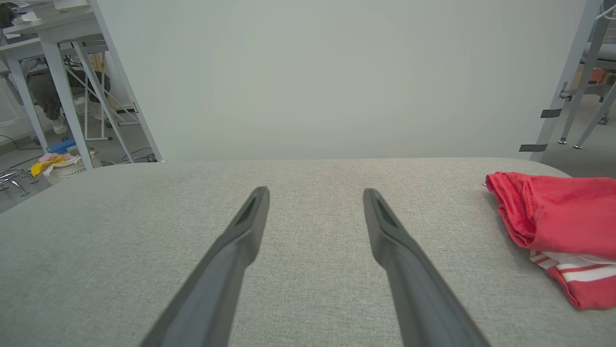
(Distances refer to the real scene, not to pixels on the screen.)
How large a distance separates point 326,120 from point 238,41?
31.0 cm

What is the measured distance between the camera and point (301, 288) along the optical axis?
228 mm

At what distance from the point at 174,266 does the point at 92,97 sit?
2.92m

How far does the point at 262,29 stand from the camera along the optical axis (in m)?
0.59

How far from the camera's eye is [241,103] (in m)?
0.70

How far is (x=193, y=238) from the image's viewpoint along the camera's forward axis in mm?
299

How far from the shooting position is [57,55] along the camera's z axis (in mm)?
931

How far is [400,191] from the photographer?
34.9 centimetres

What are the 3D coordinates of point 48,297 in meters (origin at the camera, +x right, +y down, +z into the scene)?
(-0.288, 0.139, 0.247)

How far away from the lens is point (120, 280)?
256 millimetres

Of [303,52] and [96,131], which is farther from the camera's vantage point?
[96,131]

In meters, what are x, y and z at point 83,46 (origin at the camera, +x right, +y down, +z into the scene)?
(-1.196, -0.683, 1.204)

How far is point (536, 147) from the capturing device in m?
0.60

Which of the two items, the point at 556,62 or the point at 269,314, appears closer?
the point at 269,314

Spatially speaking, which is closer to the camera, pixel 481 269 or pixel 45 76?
pixel 481 269

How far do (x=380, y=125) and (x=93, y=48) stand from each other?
5.368ft

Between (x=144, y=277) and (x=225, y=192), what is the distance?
164mm
